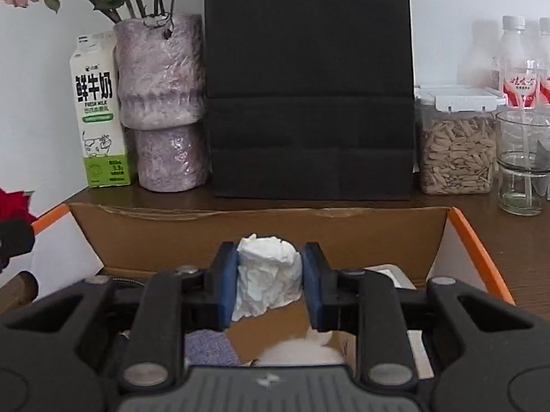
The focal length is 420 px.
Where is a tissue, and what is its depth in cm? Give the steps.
Position in the image: (270, 271)
Endpoints: (266, 310), (272, 236)
Apparent span = √((272 − 266)² + (310 − 236)²) = 74 px
True span ≈ 2.4 cm
Depth = focal length × true span ÷ apparent span = 420 × 2.4 ÷ 74 = 13.6 cm
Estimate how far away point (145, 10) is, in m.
0.500
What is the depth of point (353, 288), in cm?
9.8
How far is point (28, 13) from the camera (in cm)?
66.4
